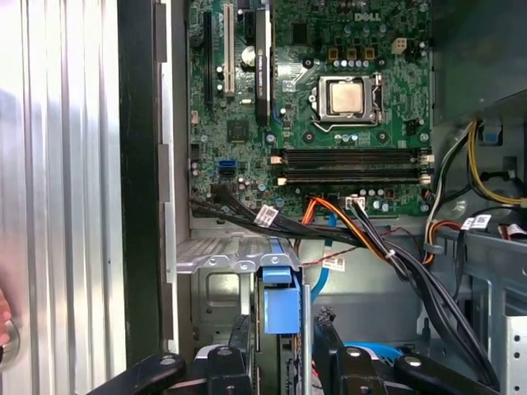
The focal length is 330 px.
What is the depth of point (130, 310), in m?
0.173
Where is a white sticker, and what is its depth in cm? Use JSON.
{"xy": [268, 213], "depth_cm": 25.7}
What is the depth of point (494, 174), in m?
0.341
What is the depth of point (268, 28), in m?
0.256
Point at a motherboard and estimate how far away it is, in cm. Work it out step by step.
Pixel: (310, 96)
Endpoints: (189, 108), (430, 108)
Span in pixels = 430 - 189 = 241 px
Physical span ≈ 24.4 cm
Depth = focal length * physical span / span in pixels = 330 * 24.4 / 241 = 33.4 cm
